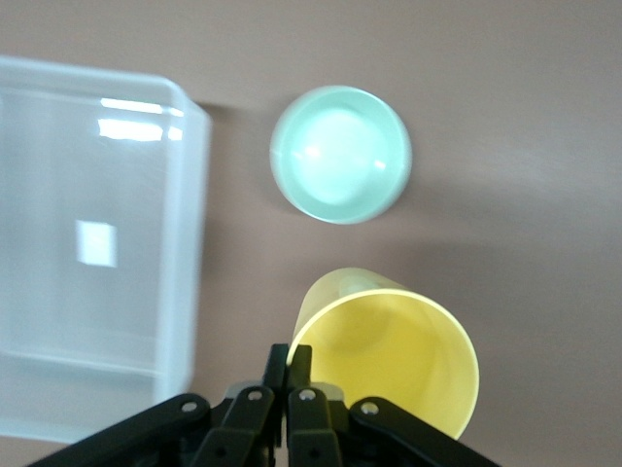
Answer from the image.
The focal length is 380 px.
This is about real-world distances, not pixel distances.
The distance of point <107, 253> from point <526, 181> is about 446 millimetres.
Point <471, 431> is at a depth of 438 millimetres.
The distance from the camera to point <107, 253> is 404 millimetres.
